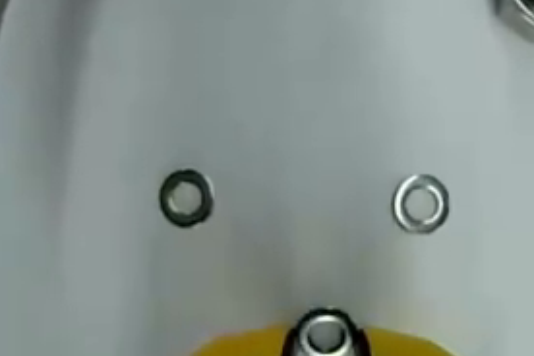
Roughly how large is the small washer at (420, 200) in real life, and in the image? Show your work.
Actual span: about 1.9 cm
Endpoints: (420, 175), (420, 233)
Span in the image = 233 - 175 = 58 px
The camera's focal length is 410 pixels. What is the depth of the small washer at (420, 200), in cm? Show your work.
Distance from the camera = focal length * actual span / span in the image = 410 * 1.9 / 58 = 13.4 cm
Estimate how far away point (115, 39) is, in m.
0.146
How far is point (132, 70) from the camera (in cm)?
14.3
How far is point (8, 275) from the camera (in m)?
0.130
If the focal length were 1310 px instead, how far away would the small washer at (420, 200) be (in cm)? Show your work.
Distance from the camera = focal length * actual span / span in the image = 1310 * 1.9 / 58 = 42.9 cm
